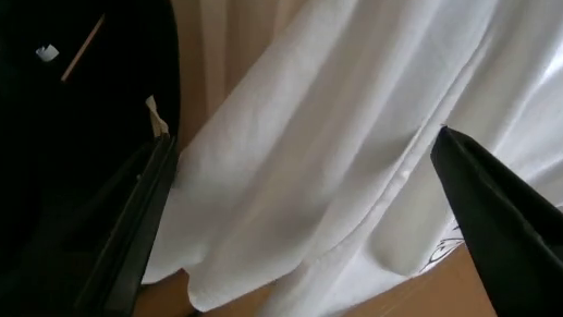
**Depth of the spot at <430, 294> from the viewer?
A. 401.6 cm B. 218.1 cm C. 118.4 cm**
C.

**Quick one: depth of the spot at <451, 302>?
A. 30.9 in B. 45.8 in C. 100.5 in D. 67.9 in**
B.

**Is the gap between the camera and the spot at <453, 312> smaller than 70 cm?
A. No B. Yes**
A.

